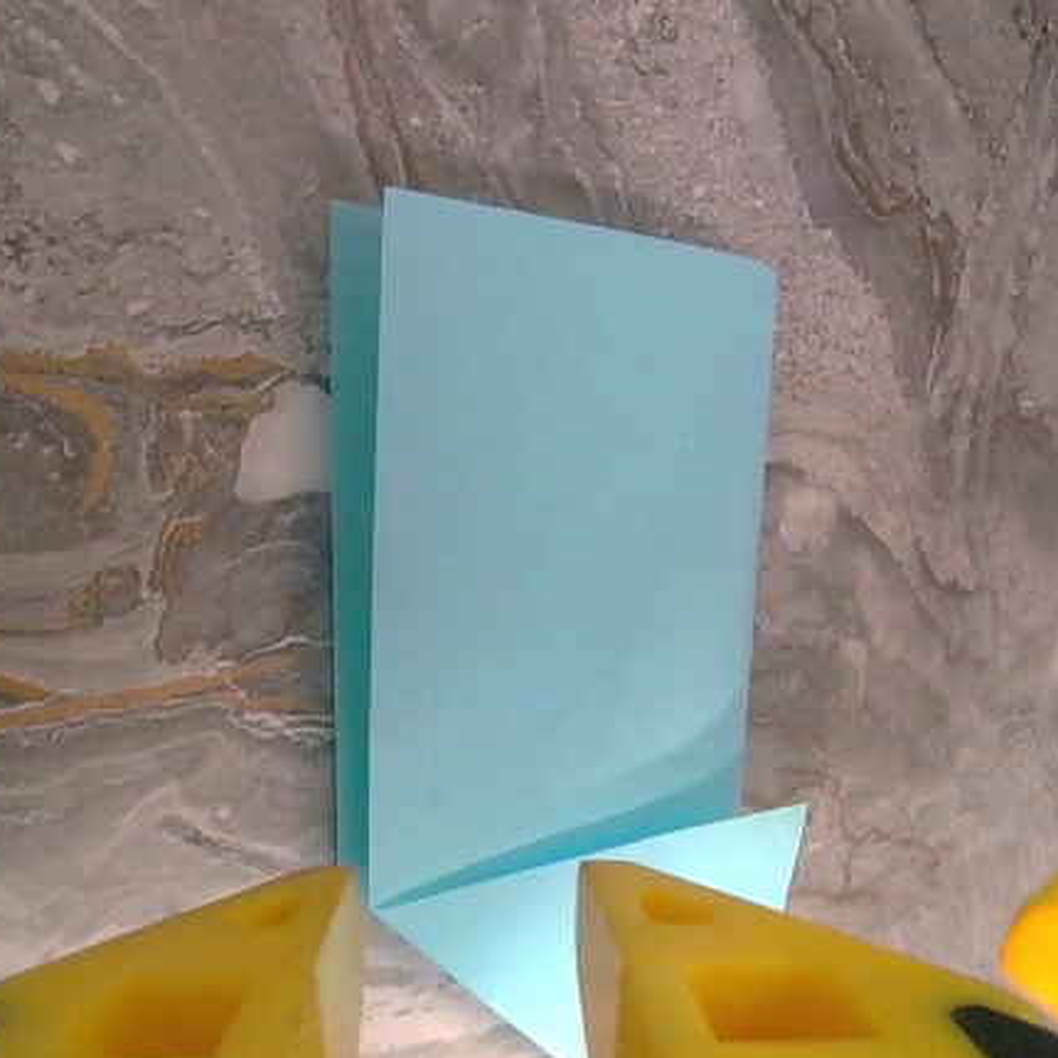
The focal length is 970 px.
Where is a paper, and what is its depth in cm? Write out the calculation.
Location: (554, 385)
Edges: (505, 1014), (556, 221)
Size in the image = √((556 - 505)² + (1014 - 221)²) = 795 px
Actual size ≈ 13.3 cm
Depth = focal length · actual size / size in the image = 970 · 13.3 / 795 = 16.2 cm
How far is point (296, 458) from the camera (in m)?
0.137
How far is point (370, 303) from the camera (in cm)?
14.0
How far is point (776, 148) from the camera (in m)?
0.203
